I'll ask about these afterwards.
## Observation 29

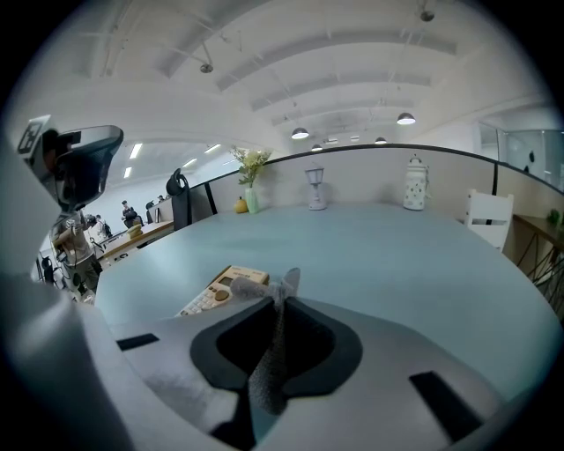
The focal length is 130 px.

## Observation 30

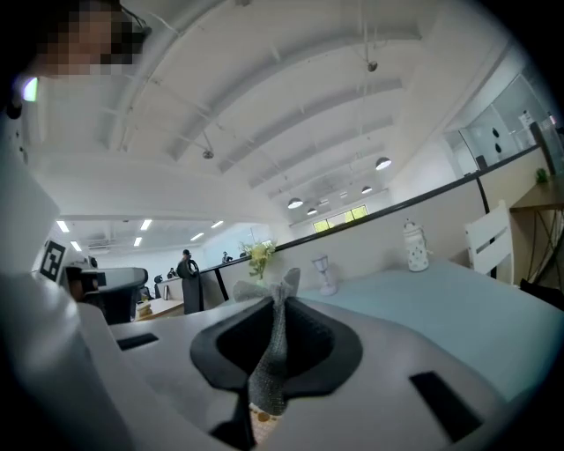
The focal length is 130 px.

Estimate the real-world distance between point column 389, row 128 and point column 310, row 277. 5.48 metres
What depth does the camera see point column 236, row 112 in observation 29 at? 2.98 metres
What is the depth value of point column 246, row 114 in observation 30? 2.18 metres
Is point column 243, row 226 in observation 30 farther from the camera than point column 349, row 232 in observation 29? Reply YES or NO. YES
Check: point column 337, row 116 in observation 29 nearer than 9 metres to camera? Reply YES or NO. YES
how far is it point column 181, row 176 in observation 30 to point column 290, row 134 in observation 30 2.94 metres
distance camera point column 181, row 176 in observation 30 2.61 metres
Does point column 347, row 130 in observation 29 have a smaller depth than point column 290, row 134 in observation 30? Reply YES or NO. NO
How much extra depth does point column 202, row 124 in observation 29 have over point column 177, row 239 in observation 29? 1.77 metres
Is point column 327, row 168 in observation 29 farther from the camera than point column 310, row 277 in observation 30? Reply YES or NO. NO
